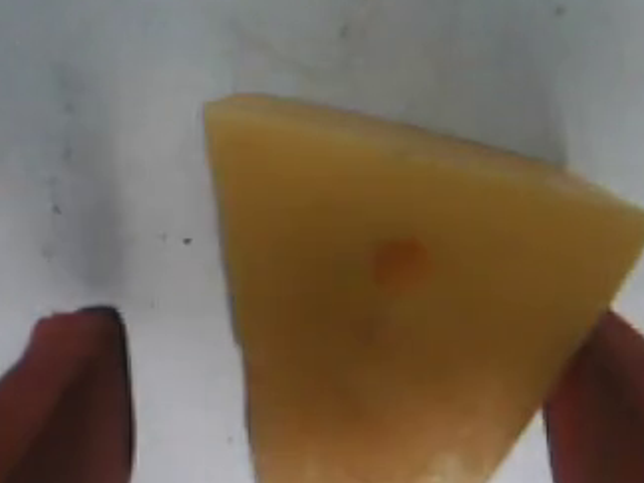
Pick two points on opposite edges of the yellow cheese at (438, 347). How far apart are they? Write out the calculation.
Actual size: about 3.9 cm
Edges: (247, 375), (589, 326)
Apparent size = sqrt((589 - 247)^2 + (375 - 326)^2) = 345 px
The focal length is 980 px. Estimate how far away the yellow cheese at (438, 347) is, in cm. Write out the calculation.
Distance from the camera = focal length * actual size / apparent size = 980 * 3.9 / 345 = 11.1 cm
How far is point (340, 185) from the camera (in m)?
0.108
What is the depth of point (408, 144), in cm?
11.7
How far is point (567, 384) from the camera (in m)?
0.111
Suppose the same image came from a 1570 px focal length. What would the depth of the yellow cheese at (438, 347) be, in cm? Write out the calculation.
Distance from the camera = focal length * actual size / apparent size = 1570 * 3.9 / 345 = 17.7 cm
